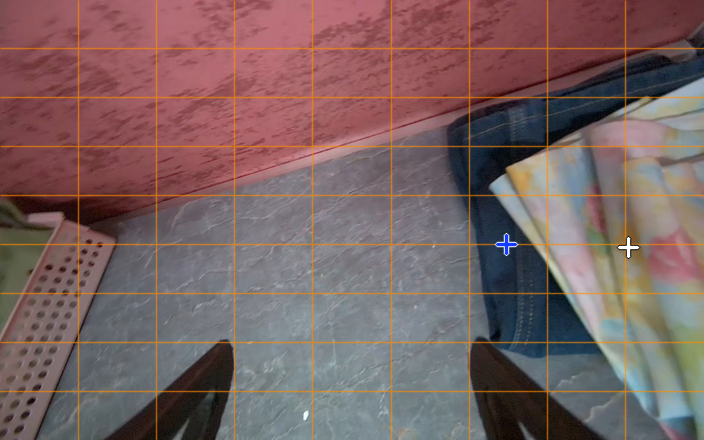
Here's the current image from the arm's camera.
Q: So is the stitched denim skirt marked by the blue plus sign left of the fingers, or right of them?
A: Right
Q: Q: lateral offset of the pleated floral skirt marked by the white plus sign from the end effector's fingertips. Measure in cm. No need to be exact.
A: Right: 19cm
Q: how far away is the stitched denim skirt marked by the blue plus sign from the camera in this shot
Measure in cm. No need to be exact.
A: About 21cm
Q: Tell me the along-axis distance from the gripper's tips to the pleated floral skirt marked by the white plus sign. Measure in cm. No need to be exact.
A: About 8cm
